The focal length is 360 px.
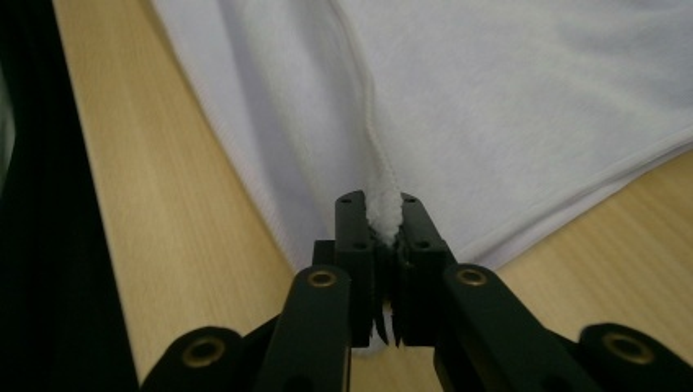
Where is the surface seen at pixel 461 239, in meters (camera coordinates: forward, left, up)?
(0.163, -0.053, -0.020)

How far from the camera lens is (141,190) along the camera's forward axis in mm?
163

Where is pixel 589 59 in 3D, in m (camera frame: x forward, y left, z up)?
(0.220, -0.152, 0.085)

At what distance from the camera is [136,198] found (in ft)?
0.529

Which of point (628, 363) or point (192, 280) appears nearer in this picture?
point (628, 363)

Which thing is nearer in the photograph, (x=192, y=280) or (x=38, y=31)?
(x=192, y=280)

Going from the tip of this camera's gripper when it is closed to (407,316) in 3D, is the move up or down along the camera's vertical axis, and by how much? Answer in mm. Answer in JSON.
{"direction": "down", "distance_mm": 21}

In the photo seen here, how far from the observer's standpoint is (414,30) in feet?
0.726

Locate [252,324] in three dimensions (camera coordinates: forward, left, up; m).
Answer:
(0.141, 0.037, -0.051)

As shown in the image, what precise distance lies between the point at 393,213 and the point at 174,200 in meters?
0.111

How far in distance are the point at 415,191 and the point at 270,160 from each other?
73mm

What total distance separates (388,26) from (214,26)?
0.343ft

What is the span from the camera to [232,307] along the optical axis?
0.144 m

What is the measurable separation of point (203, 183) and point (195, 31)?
10.0 centimetres

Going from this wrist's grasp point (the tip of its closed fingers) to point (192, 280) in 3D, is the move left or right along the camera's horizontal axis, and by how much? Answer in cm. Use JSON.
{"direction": "left", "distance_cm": 7.3}

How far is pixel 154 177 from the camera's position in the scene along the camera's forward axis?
0.546 ft

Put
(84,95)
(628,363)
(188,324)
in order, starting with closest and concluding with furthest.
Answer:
(628,363)
(188,324)
(84,95)

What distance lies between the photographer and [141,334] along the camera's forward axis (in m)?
0.137

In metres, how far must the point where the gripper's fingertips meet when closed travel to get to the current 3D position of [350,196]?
0.016

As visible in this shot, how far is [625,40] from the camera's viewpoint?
8.91 inches

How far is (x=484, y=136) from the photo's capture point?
7.48 inches

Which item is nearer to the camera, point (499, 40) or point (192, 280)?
point (192, 280)

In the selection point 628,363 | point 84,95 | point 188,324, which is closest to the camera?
point 628,363

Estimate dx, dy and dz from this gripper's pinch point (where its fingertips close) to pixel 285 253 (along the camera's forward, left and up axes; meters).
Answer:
(0.042, 0.035, -0.019)

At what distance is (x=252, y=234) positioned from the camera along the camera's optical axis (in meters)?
0.158

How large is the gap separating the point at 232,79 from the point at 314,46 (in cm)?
5.2

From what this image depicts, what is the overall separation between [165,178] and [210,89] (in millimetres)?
55
